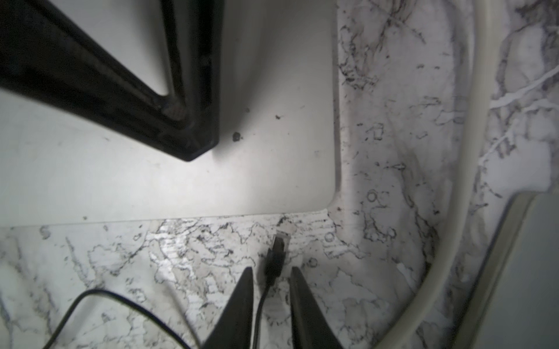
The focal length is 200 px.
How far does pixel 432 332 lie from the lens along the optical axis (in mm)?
111

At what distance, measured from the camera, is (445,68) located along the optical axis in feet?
0.35

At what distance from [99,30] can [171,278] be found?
115 mm

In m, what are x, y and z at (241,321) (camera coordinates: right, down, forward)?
(-0.010, 0.047, 0.064)

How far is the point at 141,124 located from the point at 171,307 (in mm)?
94

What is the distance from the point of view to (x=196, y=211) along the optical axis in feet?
0.30

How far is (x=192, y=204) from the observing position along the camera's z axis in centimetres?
9.1

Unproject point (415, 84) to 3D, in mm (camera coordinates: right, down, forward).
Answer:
(78, -43, 107)

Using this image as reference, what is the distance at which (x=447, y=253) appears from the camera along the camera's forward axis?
10.2 centimetres

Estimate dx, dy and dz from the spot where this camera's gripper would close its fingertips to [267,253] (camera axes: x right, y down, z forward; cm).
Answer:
(-0.4, -0.8, 1.2)

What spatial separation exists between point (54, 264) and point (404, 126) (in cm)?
19.8

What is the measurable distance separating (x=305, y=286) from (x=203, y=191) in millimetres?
58

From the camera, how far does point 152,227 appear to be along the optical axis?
10.3 cm

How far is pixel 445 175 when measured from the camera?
108 millimetres

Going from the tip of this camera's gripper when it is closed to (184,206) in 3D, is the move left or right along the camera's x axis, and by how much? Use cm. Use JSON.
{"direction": "left", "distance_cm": 4.2}

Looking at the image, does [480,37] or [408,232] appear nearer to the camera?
[480,37]

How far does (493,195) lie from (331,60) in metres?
0.11

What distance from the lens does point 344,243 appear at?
0.359ft

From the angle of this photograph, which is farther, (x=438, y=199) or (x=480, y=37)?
(x=438, y=199)

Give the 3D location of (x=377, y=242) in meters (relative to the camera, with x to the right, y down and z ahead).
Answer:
(0.059, 0.038, 0.110)

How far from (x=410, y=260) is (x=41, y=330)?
7.91 inches

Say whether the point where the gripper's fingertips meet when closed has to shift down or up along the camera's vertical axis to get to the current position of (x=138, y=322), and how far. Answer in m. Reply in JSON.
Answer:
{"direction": "down", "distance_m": 0.026}

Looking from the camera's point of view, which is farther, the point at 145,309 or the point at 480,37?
the point at 145,309

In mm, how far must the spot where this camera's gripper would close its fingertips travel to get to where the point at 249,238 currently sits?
23

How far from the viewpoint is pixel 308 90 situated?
0.306ft
